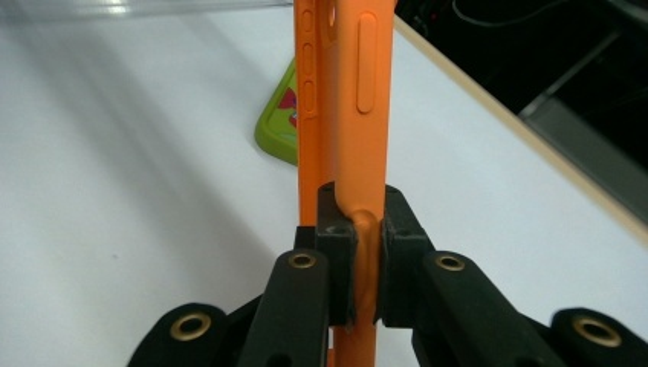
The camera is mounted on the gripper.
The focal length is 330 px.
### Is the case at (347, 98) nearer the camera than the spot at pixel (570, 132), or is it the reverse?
The case at (347, 98)

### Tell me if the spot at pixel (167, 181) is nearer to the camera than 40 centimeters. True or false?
True

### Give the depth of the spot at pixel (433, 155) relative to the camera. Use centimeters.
27.9 centimeters

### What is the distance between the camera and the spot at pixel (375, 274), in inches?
3.2 inches

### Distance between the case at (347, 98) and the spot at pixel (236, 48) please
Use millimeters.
226 millimeters

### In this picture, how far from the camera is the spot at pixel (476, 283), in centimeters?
6.2 centimeters

